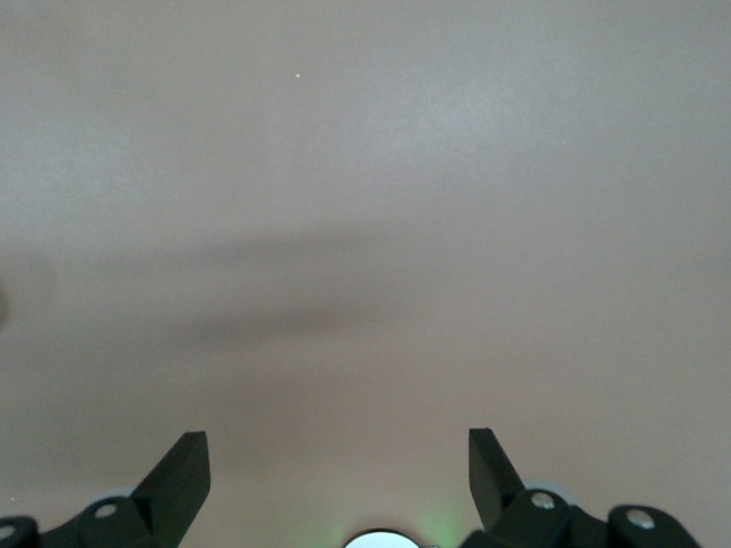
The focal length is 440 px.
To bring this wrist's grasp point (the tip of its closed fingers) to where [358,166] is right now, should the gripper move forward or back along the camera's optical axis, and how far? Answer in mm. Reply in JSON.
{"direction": "forward", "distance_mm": 407}

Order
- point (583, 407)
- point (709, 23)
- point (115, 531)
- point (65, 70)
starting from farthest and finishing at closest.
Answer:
1. point (583, 407)
2. point (65, 70)
3. point (709, 23)
4. point (115, 531)

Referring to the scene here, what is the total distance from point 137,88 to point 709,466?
96.8cm

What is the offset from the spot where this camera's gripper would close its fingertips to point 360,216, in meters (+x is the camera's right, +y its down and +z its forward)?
(0.000, -0.139, 0.423)

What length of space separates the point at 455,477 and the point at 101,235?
63.0 centimetres

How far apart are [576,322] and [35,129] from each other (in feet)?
2.54

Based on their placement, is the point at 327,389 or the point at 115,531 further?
the point at 327,389

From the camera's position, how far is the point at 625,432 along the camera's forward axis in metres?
0.65

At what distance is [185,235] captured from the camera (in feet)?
1.98

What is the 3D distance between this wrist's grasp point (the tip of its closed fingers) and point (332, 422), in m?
0.53

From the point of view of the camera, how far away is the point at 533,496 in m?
0.11

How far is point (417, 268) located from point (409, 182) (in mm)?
116

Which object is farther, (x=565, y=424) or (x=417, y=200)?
(x=565, y=424)

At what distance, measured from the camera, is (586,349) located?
0.62m

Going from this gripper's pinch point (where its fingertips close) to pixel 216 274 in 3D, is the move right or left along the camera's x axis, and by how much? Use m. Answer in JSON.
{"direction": "left", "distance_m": 0.201}

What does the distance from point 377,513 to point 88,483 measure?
0.47 m

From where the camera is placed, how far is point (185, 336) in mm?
642

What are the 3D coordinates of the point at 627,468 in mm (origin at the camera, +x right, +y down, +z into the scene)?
(393, 293, 664)

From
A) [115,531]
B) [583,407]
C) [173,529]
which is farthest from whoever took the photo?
[583,407]

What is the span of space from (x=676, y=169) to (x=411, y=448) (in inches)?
20.74

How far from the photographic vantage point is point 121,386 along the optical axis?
26.27 inches

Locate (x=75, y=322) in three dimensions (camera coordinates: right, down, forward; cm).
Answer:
(-43.0, 6.9, 64.4)

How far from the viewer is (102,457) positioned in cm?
70.0

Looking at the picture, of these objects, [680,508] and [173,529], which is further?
[680,508]

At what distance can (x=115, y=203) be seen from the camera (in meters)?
0.60

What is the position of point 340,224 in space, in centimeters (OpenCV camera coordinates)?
(-3.7, -6.9, 59.1)

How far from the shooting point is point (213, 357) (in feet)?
2.13
